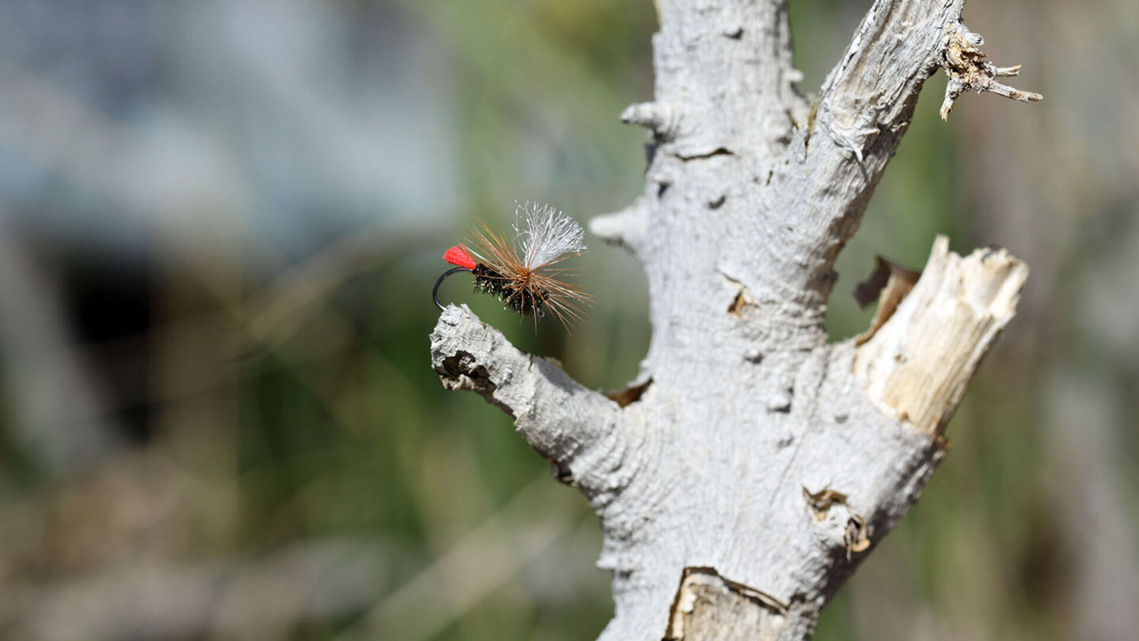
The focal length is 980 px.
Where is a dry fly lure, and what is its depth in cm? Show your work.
Location: (525, 263)
Endpoints: (443, 259), (575, 269)
Size in the image = sqrt((575 - 443)^2 + (269 - 259)^2) = 132 px
Physical size ≈ 1.3 cm
Depth = focal length * physical size / size in the image = 980 * 1.3 / 132 = 9.7 cm
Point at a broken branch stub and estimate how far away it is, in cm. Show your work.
Location: (941, 335)
Endpoints: (884, 409), (1002, 250)
Size in the image = sqrt((1002 - 884)^2 + (409 - 250)^2) = 198 px
Physical size ≈ 2.0 cm
Depth = focal length * physical size / size in the image = 980 * 2.0 / 198 = 9.9 cm
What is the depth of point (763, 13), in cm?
10.5
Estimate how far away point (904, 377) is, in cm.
9.8
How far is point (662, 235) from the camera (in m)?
0.106
